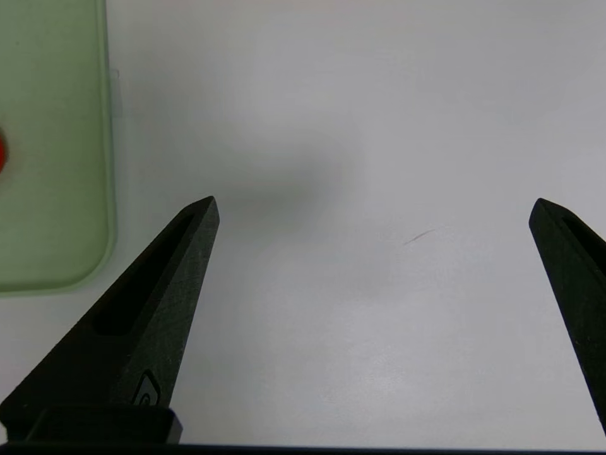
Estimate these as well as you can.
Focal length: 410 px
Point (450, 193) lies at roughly twenty-nine centimetres from the camera.
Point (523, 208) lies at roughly twenty-nine centimetres from the camera.
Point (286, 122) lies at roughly twenty-eight centimetres from the camera.
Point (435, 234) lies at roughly twenty-eight centimetres from the camera.
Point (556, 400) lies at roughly twenty-eight centimetres from the camera.
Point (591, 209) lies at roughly twenty-nine centimetres from the camera.
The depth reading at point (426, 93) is twenty-nine centimetres.
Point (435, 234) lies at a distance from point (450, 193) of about three centimetres.
